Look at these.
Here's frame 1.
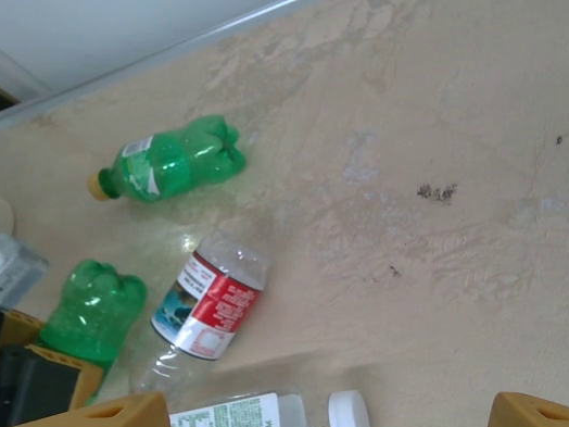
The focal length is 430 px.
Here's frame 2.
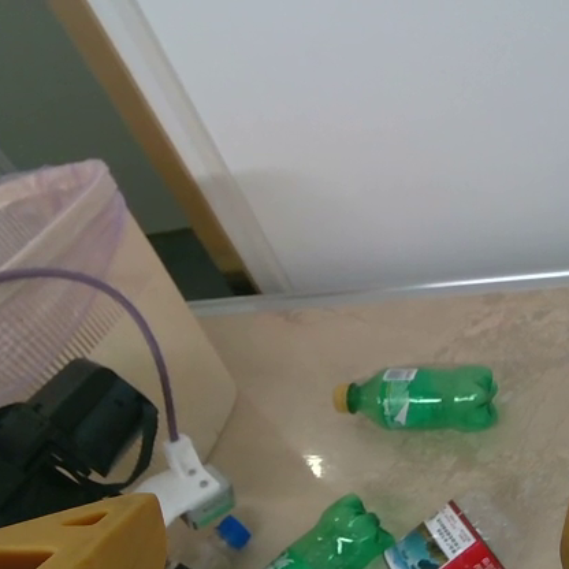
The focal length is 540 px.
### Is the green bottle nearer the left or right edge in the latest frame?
right

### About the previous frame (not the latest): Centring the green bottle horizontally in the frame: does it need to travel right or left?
right

